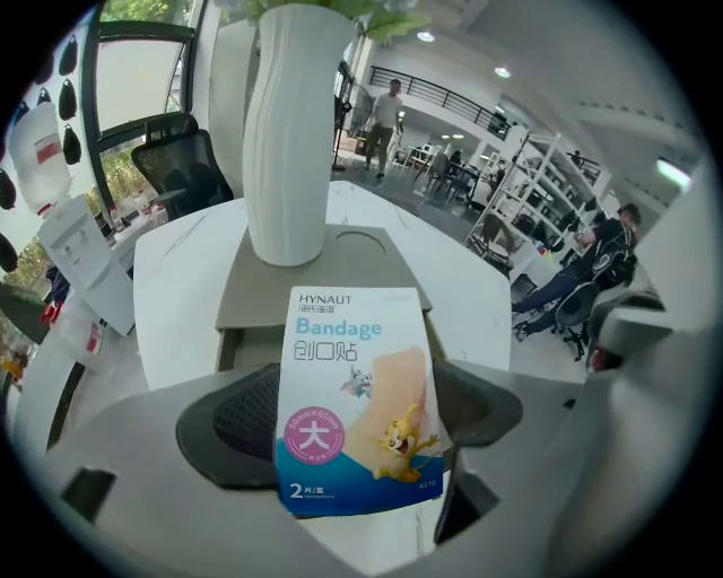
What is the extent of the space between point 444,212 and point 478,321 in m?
3.13

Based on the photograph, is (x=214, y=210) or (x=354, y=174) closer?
(x=214, y=210)

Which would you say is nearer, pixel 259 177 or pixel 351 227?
pixel 259 177

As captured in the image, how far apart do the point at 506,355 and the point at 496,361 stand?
0.129 ft

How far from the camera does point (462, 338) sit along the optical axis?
249mm

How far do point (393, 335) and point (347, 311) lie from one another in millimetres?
30

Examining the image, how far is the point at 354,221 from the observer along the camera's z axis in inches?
16.40

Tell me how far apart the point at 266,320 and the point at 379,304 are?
114 mm

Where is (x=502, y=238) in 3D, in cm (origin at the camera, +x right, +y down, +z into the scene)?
(187.0, -59.7, 181.1)

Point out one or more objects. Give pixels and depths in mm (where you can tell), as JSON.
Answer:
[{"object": "open grey container", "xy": [233, 344], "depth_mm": 147}, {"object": "small package", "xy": [356, 395]}]

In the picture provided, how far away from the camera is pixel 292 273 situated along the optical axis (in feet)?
0.64

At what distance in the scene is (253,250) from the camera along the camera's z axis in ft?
0.67

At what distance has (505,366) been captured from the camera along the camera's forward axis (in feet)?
0.74

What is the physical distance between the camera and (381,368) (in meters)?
0.08

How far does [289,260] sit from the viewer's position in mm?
195

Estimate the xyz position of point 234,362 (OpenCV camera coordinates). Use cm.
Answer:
(-12.7, 8.1, 14.2)

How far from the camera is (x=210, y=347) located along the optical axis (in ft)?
0.50

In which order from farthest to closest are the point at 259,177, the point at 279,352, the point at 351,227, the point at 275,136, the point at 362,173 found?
the point at 362,173 > the point at 351,227 > the point at 279,352 > the point at 259,177 > the point at 275,136
